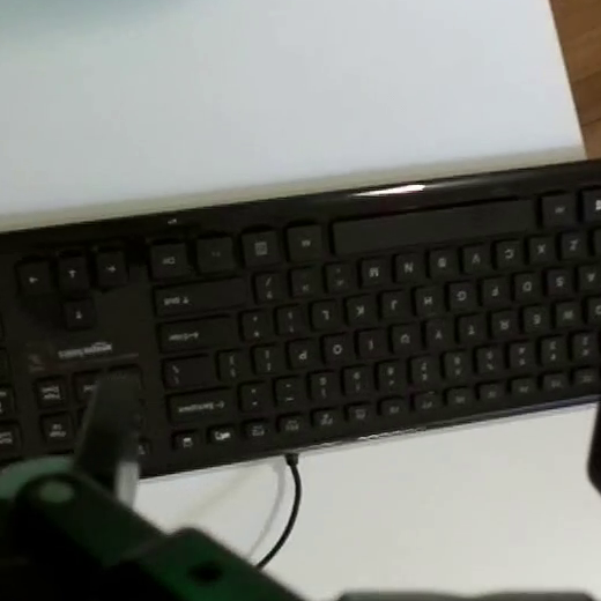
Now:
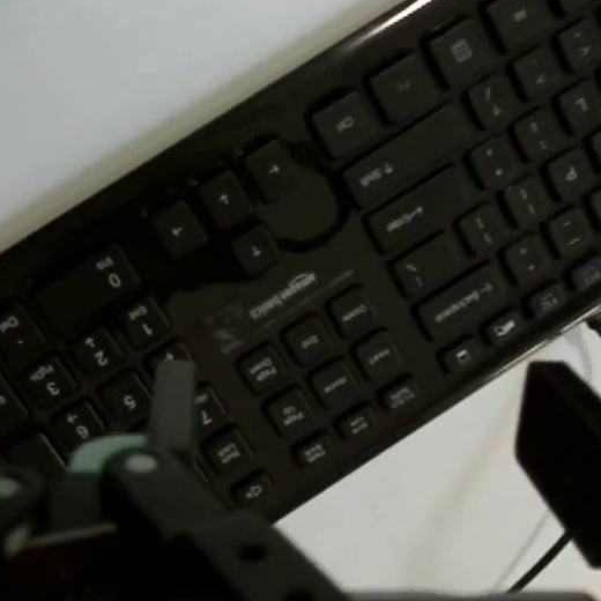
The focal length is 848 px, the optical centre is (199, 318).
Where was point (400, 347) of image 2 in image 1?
[149, 418]
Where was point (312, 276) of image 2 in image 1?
[109, 347]
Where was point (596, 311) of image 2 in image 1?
[293, 453]
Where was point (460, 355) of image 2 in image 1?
[186, 440]
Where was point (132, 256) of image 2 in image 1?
out of view
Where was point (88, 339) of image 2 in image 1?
out of view
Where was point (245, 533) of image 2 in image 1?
on the gripper
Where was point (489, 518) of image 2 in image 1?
hidden
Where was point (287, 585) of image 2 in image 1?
on the gripper
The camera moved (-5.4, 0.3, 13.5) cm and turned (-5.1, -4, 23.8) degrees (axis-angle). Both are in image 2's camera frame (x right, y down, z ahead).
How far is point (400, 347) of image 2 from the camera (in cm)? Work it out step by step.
Same point in image 1: (149, 418)
Lens distortion: small
Without the rotation = (149, 418) rotated by (5.1, 4, -23.8) degrees = (236, 344)
Shift in x = 236 − 400 = -164 px
Pixels from centre = 236 − 199 = 37 px
Depth = (focal length × move right − pixels from centre × move ahead) / shift = (848 × (-5.4) − 37 × 13.5) / (-164) = (-4579.2 − 499.5) / (-164) = -5078.7 / (-164) = 31.0 cm
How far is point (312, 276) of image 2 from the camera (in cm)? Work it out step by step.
Same point in image 1: (109, 347)
Lens distortion: small
Without the rotation = (109, 347) rotated by (5.1, 4, -23.8) degrees = (171, 295)
Shift in x = 171 − 312 = -141 px
Pixels from centre = 171 − 199 = -28 px
Depth = (focal length × move right − pixels from centre × move ahead) / shift = (848 × (-5.4) − (-28) × 13.5) / (-141) = (-4579.2 − (-378)) / (-141) = -4201.2 / (-141) = 29.8 cm
